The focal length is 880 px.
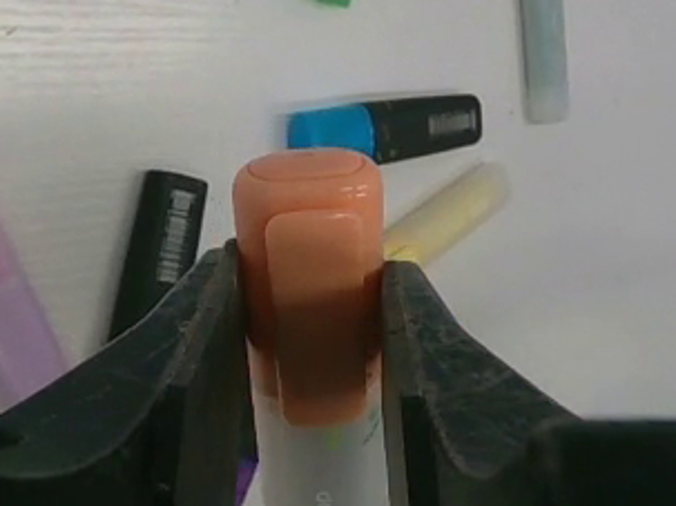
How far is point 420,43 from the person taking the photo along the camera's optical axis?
38.7 centimetres

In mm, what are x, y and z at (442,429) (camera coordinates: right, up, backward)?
(9, -15, -77)

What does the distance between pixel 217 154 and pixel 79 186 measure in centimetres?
5.5

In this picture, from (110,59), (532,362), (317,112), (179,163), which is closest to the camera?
(110,59)

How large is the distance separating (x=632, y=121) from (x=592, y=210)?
6.2 centimetres

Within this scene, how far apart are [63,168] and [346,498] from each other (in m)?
0.175

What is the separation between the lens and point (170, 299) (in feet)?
0.398

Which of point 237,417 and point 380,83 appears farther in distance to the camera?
point 380,83

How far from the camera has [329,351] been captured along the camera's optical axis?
0.468 ft

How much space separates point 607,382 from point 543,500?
49.8 centimetres

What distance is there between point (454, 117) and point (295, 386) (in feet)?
0.862

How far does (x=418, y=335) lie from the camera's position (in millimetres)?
106

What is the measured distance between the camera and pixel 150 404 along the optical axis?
86mm

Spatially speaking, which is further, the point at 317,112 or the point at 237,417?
the point at 317,112

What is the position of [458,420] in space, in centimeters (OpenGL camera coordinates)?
(1.1, -1.5, -8.1)

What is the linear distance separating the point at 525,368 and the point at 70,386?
1.290 ft

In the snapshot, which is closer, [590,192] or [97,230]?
[97,230]

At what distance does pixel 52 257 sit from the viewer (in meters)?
0.294

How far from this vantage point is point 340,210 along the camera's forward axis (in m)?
0.134

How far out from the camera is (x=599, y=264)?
1.622ft

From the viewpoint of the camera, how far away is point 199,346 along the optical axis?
103 millimetres

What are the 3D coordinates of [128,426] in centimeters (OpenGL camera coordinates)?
(-1.9, -1.5, -7.9)

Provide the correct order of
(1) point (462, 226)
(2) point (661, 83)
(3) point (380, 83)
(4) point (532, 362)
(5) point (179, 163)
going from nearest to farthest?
(5) point (179, 163) → (3) point (380, 83) → (1) point (462, 226) → (4) point (532, 362) → (2) point (661, 83)
